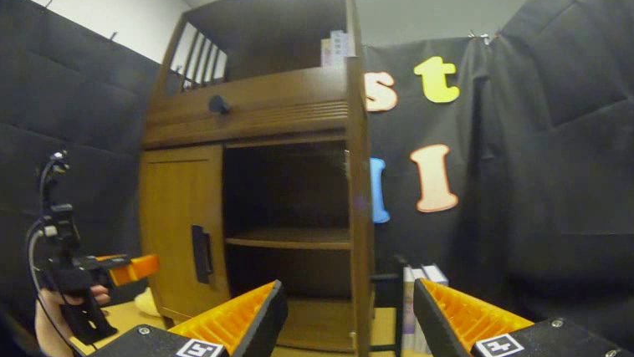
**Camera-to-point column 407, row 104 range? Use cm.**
111.7 cm

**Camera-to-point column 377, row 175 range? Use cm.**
104.5 cm

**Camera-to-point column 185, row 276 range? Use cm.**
53.9 cm

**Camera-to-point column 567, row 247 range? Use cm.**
47.7 cm

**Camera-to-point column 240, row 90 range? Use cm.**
52.7 cm

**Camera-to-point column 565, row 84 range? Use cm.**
50.1 cm

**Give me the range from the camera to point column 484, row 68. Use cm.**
96.5 cm

